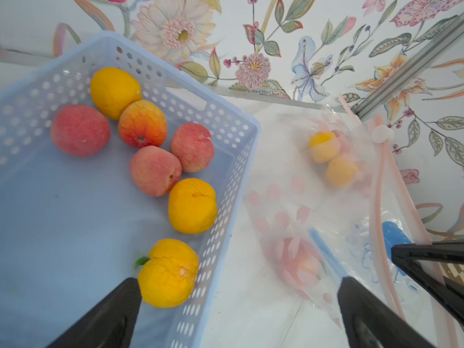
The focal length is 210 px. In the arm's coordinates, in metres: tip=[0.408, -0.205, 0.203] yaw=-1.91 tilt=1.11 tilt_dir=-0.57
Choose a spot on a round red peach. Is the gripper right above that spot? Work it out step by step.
Round red peach: pixel (80, 129)
Where the gripper would land: (179, 307)
Error right in the image ≈ -0.138 m
Error up in the image ≈ 0.158 m
Image right, in the arm's axes = (cos(yaw), sin(yaw)) = (cos(-1.91), sin(-1.91)) = (-0.333, -0.943)
Image up, in the arm's axes = (-sin(yaw), cos(yaw)) = (0.943, -0.333)
Move = error right × image right + error up × image up = -0.138 × (-0.333, -0.943) + 0.158 × (0.943, -0.333) = (0.195, 0.078) m
New position = tip + move = (0.408, -0.205) + (0.195, 0.078) = (0.603, -0.127) m
Length of the move = √(0.195² + 0.078²) = 0.210 m
Lined up (within 0.02 m)? 0.210 ≥ 0.02, so no
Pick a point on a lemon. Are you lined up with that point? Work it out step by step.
Lemon: pixel (116, 89)
Where the gripper would land: (179, 307)
Error right in the image ≈ -0.122 m
Error up in the image ≈ 0.224 m
Image right, in the arm's axes = (cos(yaw), sin(yaw)) = (cos(-1.91), sin(-1.91)) = (-0.333, -0.943)
Image up, in the arm's axes = (-sin(yaw), cos(yaw)) = (0.943, -0.333)
Move = error right × image right + error up × image up = -0.122 × (-0.333, -0.943) + 0.224 × (0.943, -0.333) = (0.252, 0.040) m
New position = tip + move = (0.408, -0.205) + (0.252, 0.040) = (0.660, -0.165) m
Length of the move = √(0.252² + 0.040²) = 0.255 m
Lined up (within 0.02 m)? 0.255 ≥ 0.02, so no
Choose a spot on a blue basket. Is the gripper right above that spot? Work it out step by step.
Blue basket: pixel (51, 221)
Where the gripper would land: (179, 307)
Error right in the image ≈ -0.140 m
Error up in the image ≈ 0.073 m
Image right, in the arm's axes = (cos(yaw), sin(yaw)) = (cos(-1.91), sin(-1.91)) = (-0.333, -0.943)
Image up, in the arm's axes = (-sin(yaw), cos(yaw)) = (0.943, -0.333)
Move = error right × image right + error up × image up = -0.140 × (-0.333, -0.943) + 0.073 × (0.943, -0.333) = (0.115, 0.108) m
New position = tip + move = (0.408, -0.205) + (0.115, 0.108) = (0.523, -0.097) m
Length of the move = √(0.115² + 0.108²) = 0.158 m
Lined up (within 0.02 m)? 0.158 ≥ 0.02, so no
